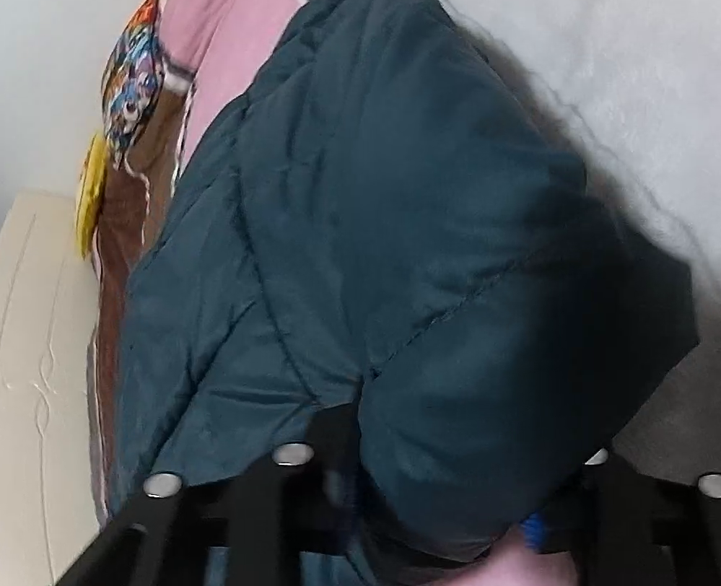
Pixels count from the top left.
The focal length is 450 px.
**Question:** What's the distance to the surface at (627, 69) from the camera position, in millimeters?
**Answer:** 127 mm

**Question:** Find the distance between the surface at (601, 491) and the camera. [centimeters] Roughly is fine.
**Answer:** 7 cm

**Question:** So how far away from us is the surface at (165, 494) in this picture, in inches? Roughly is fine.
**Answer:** 3 in

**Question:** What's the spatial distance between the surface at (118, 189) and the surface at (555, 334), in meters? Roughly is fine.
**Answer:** 1.29 m

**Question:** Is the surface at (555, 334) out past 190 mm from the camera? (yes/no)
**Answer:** no

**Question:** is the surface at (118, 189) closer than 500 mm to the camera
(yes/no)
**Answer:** no

